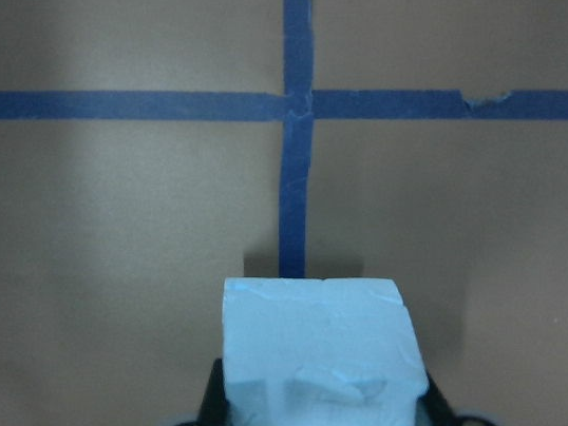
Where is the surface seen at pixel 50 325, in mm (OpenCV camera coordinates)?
(-97, 46, 202)

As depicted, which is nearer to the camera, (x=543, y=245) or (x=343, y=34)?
(x=343, y=34)

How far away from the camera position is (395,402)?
129 millimetres

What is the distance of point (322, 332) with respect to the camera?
0.144 metres

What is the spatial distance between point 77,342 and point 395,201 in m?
0.142

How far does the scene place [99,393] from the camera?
0.703 ft

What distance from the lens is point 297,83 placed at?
163 mm

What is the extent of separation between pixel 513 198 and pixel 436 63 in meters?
0.056

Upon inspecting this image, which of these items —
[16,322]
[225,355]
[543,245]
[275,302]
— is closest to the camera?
[225,355]

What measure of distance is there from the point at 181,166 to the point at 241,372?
0.079 meters

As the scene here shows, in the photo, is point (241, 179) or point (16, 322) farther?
point (16, 322)

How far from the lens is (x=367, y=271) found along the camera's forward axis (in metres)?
0.187

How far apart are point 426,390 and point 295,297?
0.048 metres

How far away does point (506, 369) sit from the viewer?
0.658ft

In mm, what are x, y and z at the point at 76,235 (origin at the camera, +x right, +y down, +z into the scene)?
(-79, 9, 187)

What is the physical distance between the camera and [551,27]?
0.154 m

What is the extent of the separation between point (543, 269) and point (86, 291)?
176 mm

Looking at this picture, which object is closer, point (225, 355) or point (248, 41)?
point (225, 355)

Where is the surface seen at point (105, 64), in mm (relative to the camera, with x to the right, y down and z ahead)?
(-60, -50, 164)

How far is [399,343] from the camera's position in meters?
0.142

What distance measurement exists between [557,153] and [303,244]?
0.093 m

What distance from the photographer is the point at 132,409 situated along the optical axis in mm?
217

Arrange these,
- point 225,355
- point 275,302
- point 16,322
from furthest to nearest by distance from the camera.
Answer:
point 16,322 → point 275,302 → point 225,355
